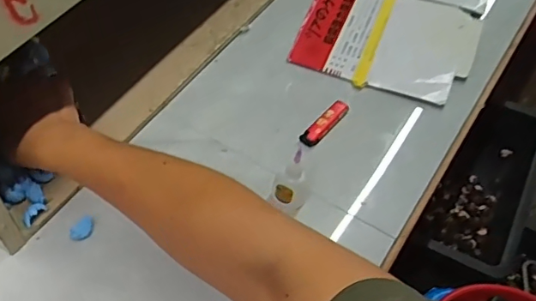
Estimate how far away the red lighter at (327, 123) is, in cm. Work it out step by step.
Edges: (345, 102), (303, 145)
True span ≈ 7.1 cm
Apparent span = √((345 - 303)² + (145 - 102)²) = 60 px
Focal length ≈ 520 px
Distance from the camera = focal length · true span / apparent span = 520 · 7.1 / 60 = 61.5 cm
